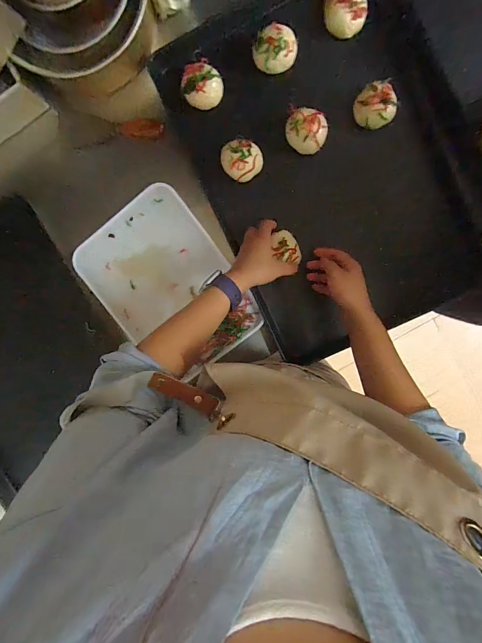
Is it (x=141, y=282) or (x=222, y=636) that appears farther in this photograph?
(x=141, y=282)

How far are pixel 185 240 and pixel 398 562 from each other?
0.529 meters

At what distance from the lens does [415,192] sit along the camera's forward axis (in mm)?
602

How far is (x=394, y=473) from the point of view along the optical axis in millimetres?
211

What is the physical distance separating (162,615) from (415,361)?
1546mm

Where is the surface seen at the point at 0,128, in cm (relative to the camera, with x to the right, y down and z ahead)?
(-38.9, -31.2, 50.9)

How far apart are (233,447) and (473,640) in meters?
0.154

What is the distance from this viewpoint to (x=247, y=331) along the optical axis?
0.590 m

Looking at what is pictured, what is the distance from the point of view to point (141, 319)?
614 millimetres

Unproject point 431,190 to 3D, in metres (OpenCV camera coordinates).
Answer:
(0.353, -0.242, 0.582)

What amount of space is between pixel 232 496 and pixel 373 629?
3.49 inches

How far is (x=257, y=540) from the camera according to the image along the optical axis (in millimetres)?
176

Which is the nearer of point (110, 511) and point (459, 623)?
point (459, 623)

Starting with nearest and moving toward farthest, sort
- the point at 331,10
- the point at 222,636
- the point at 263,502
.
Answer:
the point at 222,636, the point at 263,502, the point at 331,10

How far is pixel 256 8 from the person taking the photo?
532 mm

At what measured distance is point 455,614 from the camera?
0.156 metres

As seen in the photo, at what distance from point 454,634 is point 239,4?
78.7 cm

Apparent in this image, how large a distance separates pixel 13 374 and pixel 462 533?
2.702ft

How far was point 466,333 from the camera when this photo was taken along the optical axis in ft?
4.454

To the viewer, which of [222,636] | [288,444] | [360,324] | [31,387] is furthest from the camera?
[31,387]

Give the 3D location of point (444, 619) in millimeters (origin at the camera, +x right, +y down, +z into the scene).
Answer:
(100, 147, 155)

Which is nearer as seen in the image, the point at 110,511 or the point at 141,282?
the point at 110,511

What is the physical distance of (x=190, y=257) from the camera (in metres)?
0.586
